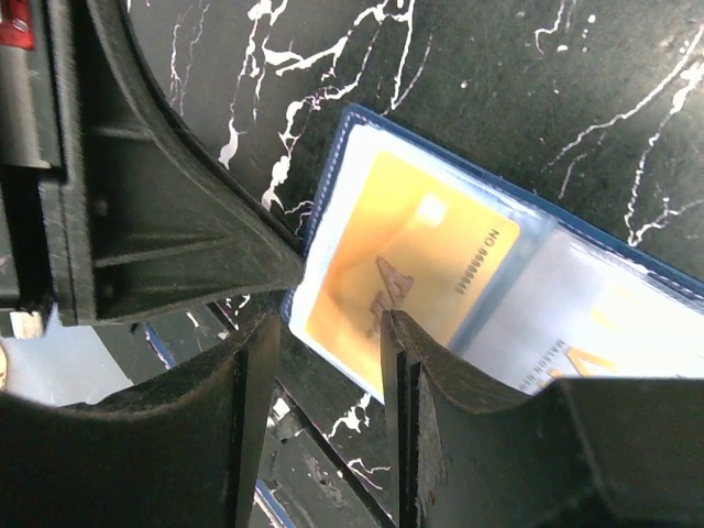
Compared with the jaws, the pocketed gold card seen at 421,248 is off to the right.
